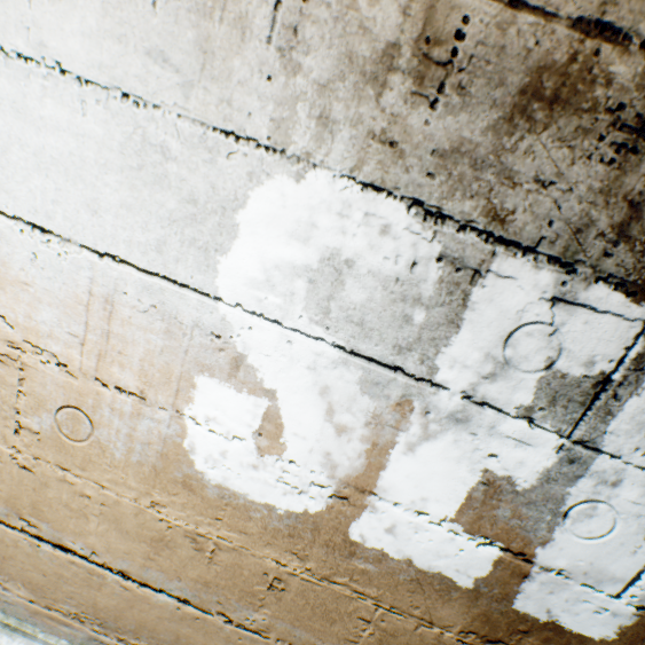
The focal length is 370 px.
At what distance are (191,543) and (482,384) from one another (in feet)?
3.06

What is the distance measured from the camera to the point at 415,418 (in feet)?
2.76

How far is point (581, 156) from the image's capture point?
2.10 ft

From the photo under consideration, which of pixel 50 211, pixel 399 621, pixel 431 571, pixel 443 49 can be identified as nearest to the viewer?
pixel 443 49

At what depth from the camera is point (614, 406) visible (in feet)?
2.50

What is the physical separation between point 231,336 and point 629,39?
0.88 meters

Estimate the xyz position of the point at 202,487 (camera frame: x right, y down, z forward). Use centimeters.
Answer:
(-33, 45, 100)

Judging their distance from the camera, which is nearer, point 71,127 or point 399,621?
point 71,127

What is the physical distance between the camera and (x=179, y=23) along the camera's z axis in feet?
2.23

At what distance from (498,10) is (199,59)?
53cm

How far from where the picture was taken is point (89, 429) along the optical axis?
3.29 ft

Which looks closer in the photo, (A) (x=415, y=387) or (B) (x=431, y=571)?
(A) (x=415, y=387)

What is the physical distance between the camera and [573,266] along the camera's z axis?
0.70 meters

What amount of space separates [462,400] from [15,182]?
111 cm

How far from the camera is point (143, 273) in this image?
33.1 inches

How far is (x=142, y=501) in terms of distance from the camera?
3.44 feet

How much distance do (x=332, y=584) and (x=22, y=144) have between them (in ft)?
4.37

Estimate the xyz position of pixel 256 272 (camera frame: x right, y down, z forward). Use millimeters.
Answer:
(-145, -110, 799)

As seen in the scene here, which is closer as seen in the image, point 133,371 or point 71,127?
point 71,127

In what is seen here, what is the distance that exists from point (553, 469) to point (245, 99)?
102 centimetres

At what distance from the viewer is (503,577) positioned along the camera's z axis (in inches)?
36.6

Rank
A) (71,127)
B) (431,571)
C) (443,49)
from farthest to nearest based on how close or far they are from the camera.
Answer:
(431,571)
(71,127)
(443,49)

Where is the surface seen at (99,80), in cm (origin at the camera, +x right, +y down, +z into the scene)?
(-45, -48, 73)
